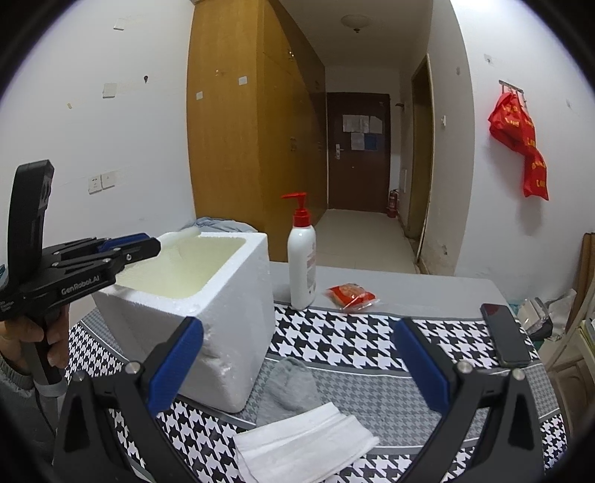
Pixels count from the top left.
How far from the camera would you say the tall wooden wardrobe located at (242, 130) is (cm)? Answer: 124.2 cm
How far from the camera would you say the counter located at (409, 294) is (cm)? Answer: 40.8 cm
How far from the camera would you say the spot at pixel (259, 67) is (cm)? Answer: 106.4 cm
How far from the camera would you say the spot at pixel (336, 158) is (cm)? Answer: 343.6 cm
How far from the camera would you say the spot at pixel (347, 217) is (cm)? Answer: 338.8 cm
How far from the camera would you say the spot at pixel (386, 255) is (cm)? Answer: 220.8 cm
